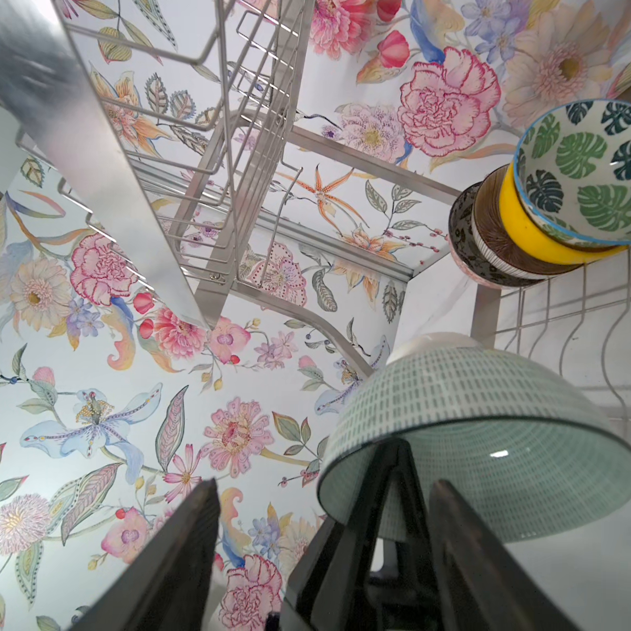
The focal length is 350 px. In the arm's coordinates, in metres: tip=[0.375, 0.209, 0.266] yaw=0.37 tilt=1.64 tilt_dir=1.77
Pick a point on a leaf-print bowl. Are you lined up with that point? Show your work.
Leaf-print bowl: at (607, 165)
Going straight down, the gripper lands: right of the image
Offset right in the image ≈ 0.178 m (measured parallel to the ground, though from here the point appears left of the landing spot)
Offset up in the image ≈ 0.237 m
Image right, in the arm's axes = (cos(yaw), sin(yaw)) = (cos(0.37), sin(0.37)) = (0.932, 0.362)
Image up, in the arm's axes = (-sin(yaw), cos(yaw)) = (-0.362, 0.932)
Move = offset right * image right + offset up * image up = 0.178 * (0.932, 0.362) + 0.237 * (-0.362, 0.932) = (0.080, 0.285) m
Target = tip + move = (0.375, 0.209) + (0.080, 0.285) = (0.455, 0.494) m
Length of the move = sqrt(0.080^2 + 0.285^2) = 0.296 m
Lined up (within 0.02 m)? 0.296 >= 0.02, so no
